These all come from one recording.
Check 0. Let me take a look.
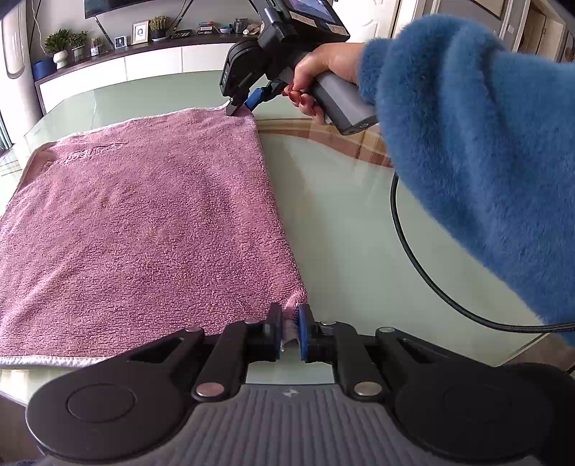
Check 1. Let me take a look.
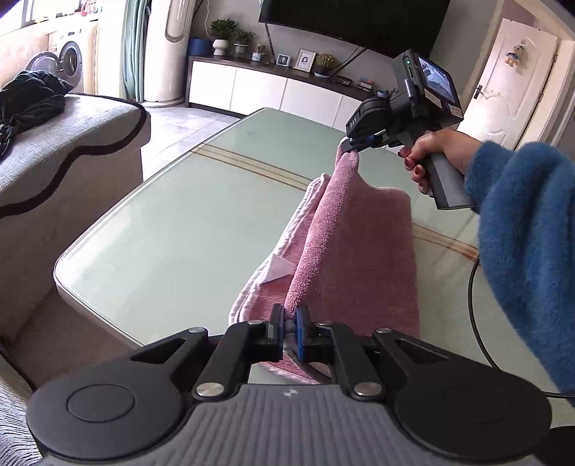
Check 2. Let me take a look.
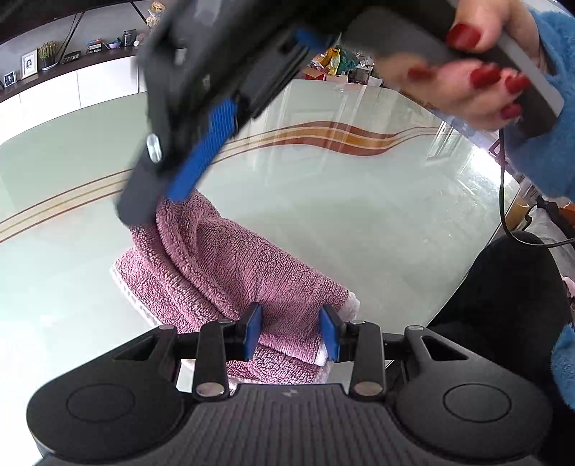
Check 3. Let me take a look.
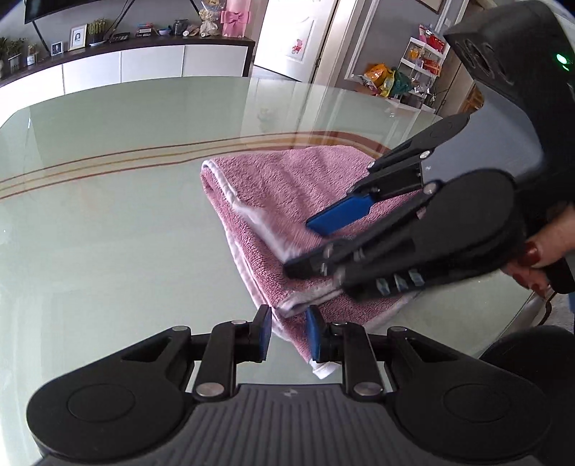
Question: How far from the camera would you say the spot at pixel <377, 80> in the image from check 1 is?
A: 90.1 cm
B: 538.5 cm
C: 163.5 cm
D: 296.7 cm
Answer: C: 163.5 cm

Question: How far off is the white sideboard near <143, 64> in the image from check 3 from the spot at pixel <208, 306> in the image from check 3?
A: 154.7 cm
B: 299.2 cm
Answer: A: 154.7 cm

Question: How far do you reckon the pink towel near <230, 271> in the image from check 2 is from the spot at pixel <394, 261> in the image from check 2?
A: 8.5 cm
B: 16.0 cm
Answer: B: 16.0 cm

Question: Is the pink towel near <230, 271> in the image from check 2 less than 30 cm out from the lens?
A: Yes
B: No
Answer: A: Yes

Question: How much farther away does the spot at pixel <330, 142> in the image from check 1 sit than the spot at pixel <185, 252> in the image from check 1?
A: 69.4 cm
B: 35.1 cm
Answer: B: 35.1 cm

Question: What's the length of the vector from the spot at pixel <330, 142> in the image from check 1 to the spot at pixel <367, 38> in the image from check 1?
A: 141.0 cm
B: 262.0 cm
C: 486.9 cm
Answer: A: 141.0 cm

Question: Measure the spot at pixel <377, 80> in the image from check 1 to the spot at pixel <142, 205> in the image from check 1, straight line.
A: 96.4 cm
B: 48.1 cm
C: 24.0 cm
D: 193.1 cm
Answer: D: 193.1 cm

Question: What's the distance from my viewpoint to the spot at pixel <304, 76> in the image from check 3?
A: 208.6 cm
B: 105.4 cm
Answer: A: 208.6 cm

